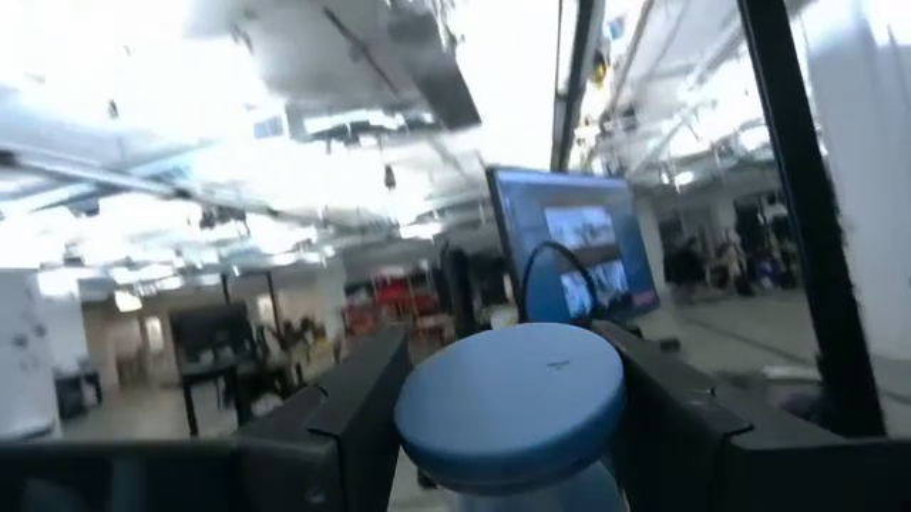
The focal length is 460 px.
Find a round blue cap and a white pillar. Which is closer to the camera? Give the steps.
Round blue cap: at (510, 404), depth: about 8.2 cm
White pillar: at (851, 37), depth: about 296.7 cm
Compare the depths: 8.2 < 296.7
Closer to the camera: round blue cap
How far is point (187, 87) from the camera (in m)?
3.293
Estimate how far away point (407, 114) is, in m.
4.163
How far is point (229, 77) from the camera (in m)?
3.289
